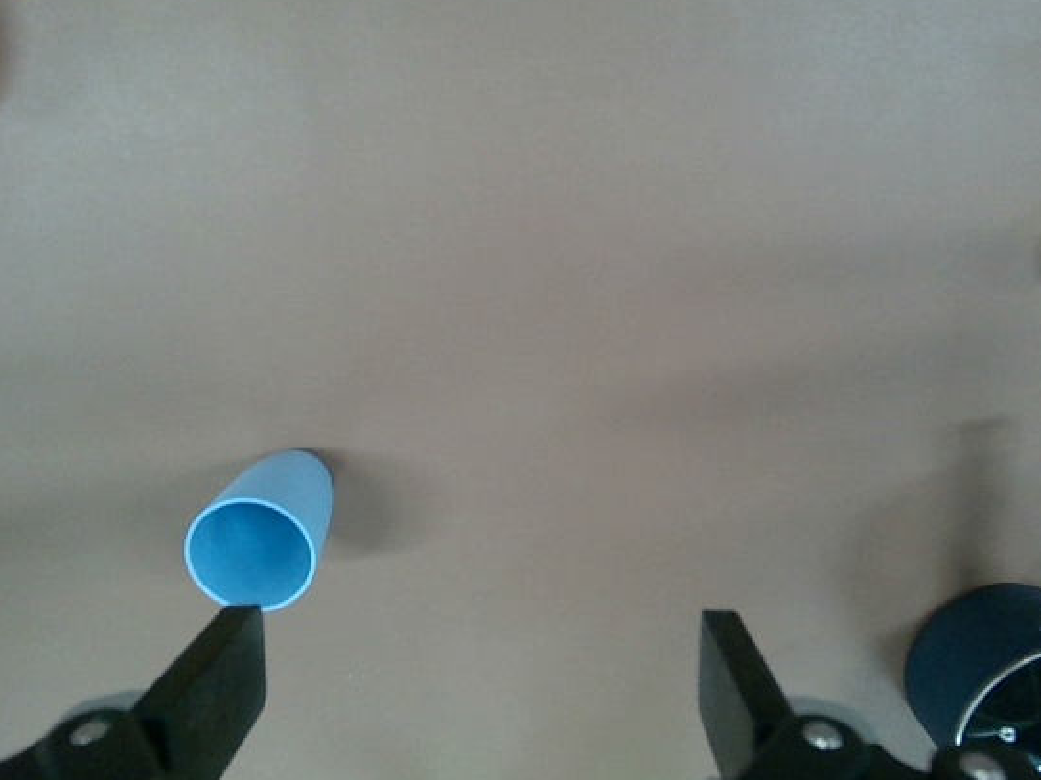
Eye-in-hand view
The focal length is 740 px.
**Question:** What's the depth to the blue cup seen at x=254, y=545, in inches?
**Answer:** 19.9 inches

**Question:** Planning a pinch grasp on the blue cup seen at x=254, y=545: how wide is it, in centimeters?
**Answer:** 7.9 centimeters

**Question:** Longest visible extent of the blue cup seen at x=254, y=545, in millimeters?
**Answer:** 110 millimeters

